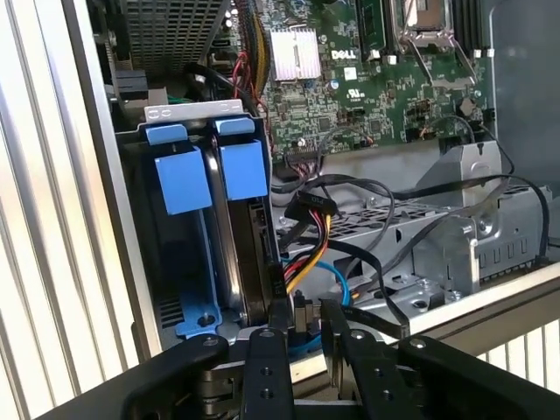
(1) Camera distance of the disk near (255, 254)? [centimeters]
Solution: approx. 17.9 centimeters
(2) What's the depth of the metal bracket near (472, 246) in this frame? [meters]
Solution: approx. 0.221 meters
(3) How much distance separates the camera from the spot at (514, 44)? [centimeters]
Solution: approx. 37.0 centimeters
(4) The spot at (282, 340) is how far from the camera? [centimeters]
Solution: approx. 10.7 centimeters
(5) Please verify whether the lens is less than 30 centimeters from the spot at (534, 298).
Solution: yep
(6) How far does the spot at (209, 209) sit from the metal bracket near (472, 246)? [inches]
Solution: approx. 6.6 inches
